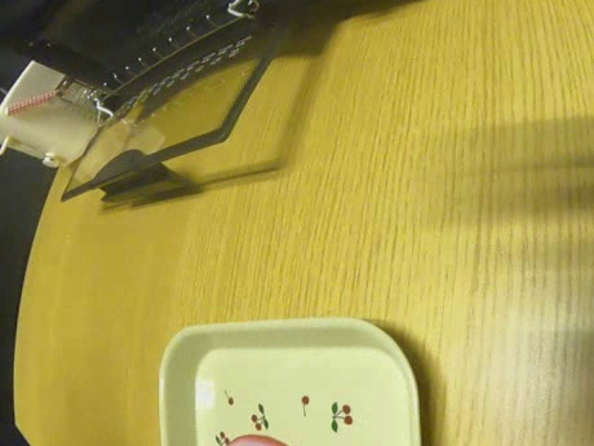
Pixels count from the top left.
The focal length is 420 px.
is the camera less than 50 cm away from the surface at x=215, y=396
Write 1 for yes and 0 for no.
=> 1
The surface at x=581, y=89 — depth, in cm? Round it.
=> 14 cm
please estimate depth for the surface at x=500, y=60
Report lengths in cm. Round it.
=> 17 cm
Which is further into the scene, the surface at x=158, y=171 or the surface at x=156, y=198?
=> the surface at x=156, y=198
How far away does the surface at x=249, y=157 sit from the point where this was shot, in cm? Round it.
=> 25 cm
